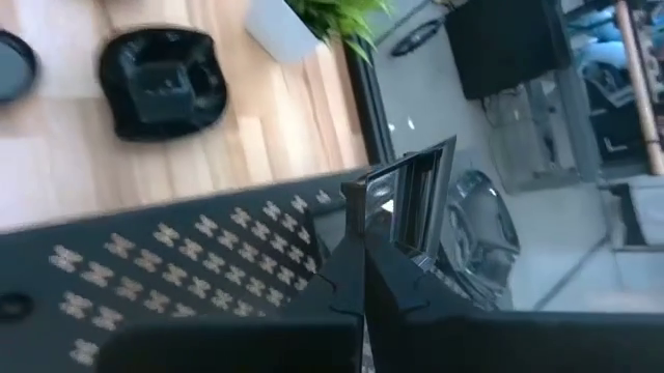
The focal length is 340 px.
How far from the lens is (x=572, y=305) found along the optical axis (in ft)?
9.57

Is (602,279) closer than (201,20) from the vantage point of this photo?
No

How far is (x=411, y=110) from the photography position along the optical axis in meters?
1.88

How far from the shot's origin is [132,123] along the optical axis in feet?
0.76

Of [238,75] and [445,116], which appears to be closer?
[238,75]

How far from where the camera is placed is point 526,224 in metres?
2.59

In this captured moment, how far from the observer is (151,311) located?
12.4 centimetres

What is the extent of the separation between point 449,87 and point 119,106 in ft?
7.32

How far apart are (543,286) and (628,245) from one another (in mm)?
2253

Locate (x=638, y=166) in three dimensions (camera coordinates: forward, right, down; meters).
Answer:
(2.018, 1.877, -0.135)

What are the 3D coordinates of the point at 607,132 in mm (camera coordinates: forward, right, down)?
(2120, 1774, -360)

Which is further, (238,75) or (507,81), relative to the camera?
(507,81)

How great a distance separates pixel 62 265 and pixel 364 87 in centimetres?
34.4

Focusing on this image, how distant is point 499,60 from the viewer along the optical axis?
2.08 meters

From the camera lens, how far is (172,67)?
0.819ft

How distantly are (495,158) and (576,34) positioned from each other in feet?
3.32

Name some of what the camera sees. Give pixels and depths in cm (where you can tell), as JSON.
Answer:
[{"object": "rounded plate", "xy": [12, 68]}, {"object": "small square plate", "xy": [408, 202], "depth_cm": 13.7}]

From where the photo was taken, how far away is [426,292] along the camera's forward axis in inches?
2.60
